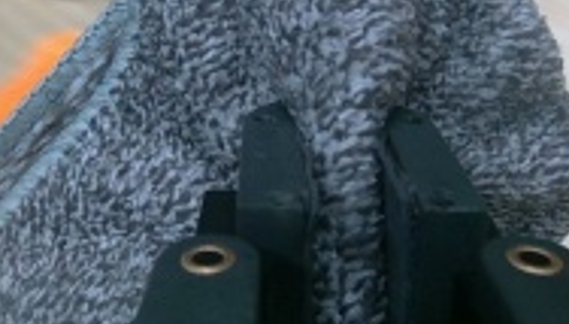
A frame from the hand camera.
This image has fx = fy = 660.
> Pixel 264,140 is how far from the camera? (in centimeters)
9.3 cm
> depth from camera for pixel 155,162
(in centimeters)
11.3 cm
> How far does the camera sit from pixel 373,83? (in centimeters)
9.5 cm
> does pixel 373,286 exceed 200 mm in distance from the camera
no
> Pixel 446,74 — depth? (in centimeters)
12.1 cm
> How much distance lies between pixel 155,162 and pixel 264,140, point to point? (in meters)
0.028 m
